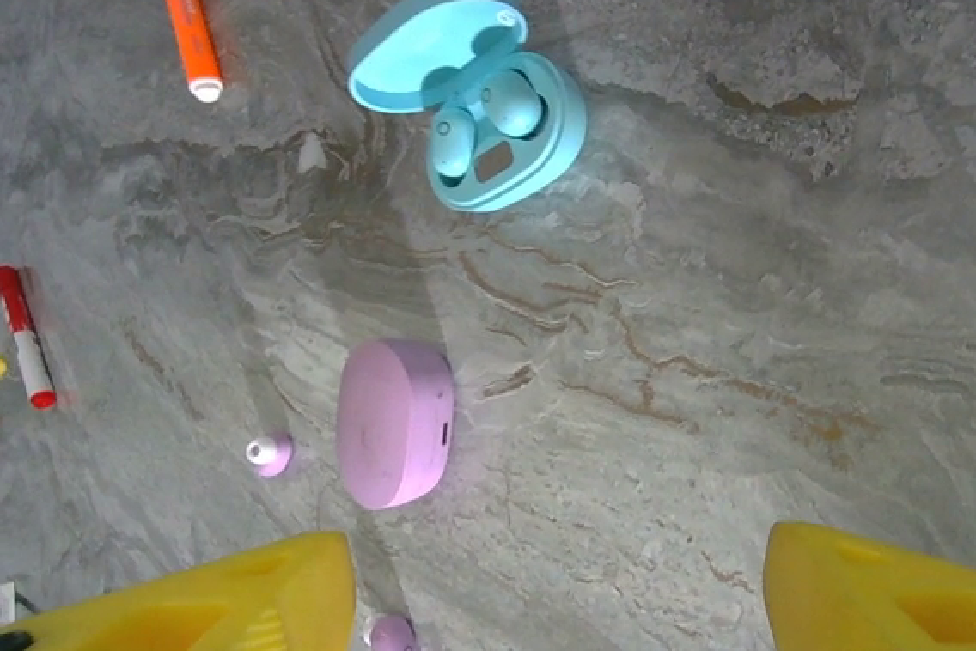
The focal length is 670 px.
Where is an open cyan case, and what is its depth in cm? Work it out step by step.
Location: (516, 167)
Opposite edges: (397, 4), (549, 184)
Size in the image = √((549 - 397)² + (184 - 4)²) = 236 px
Real size ≈ 6.5 cm
Depth = focal length × real size / size in the image = 670 × 6.5 / 236 = 18.5 cm
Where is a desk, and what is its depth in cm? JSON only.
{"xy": [825, 236], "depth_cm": 16.3}
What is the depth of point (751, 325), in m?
0.175
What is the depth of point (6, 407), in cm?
58.6
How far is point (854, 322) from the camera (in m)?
0.159
